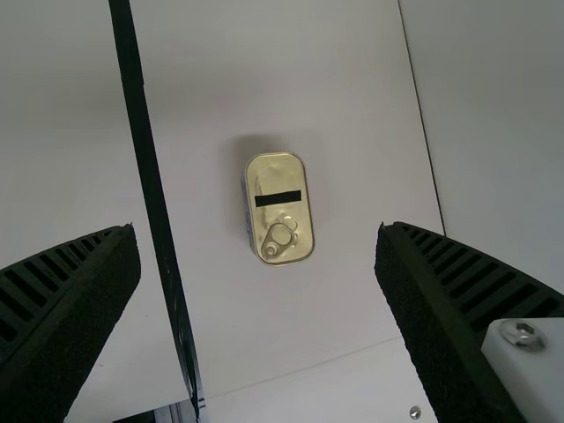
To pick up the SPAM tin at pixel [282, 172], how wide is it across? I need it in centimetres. 5.8 cm
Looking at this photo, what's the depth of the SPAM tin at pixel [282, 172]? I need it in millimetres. Somewhere near 316 mm.
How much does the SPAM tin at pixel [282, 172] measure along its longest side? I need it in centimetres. About 10.1 cm, I think.
